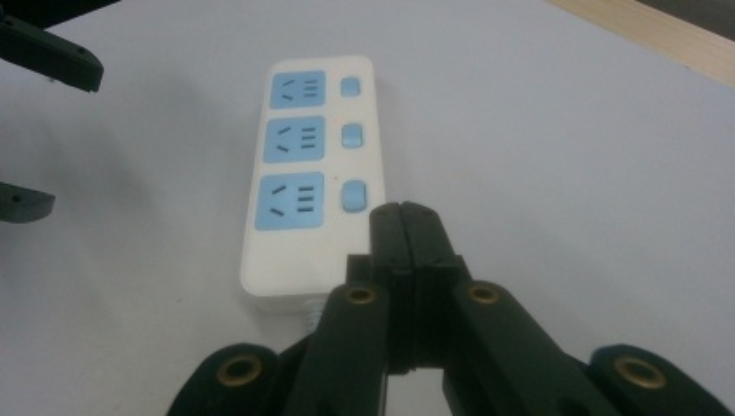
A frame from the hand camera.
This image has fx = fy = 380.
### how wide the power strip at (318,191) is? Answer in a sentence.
To grasp the power strip at (318,191), the gripper must open about 7 cm.

